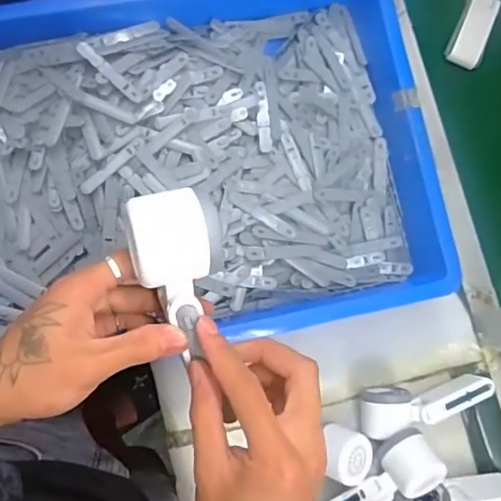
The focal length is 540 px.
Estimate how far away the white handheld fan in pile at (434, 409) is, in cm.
67.5
